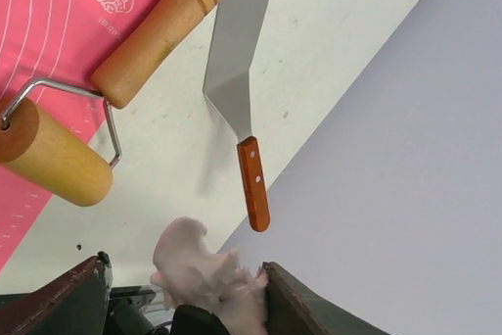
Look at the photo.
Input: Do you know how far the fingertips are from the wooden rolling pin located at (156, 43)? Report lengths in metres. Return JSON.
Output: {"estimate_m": 0.177}
